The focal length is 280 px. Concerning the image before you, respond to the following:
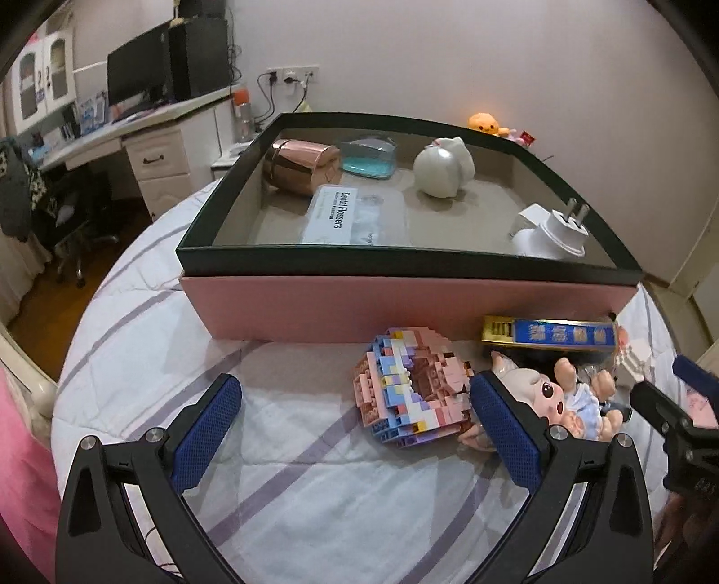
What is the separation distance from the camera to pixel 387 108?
103.9 cm

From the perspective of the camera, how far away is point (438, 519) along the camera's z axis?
8.1 centimetres

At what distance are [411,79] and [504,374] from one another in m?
1.29

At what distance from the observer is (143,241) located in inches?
7.06

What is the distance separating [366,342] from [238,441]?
7.7 cm

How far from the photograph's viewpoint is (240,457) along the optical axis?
0.09m

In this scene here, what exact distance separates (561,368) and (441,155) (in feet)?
0.61

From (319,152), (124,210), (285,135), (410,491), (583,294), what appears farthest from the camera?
(124,210)

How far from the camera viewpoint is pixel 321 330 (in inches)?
5.00

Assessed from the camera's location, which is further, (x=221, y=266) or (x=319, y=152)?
(x=319, y=152)

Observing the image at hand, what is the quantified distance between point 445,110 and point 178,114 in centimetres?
109.6

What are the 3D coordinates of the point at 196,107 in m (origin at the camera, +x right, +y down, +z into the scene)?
(-0.567, -0.682, 0.707)

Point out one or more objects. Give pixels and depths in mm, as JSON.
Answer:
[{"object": "pastel brick model", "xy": [406, 388], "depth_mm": 99}, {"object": "blue-and-gold box", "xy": [550, 335], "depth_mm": 104}, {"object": "plug adapter", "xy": [555, 229], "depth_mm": 133}, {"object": "doll", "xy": [563, 399], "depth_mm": 87}, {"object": "pink box", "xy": [404, 309], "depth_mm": 116}, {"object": "dental flosser case", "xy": [351, 215], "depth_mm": 148}]

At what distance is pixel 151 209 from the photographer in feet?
2.98

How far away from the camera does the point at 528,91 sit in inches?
32.69

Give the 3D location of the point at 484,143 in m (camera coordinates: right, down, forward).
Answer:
(0.155, -0.180, 0.263)

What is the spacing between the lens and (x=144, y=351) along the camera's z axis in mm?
118

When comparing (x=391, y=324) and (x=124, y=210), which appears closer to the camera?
(x=391, y=324)
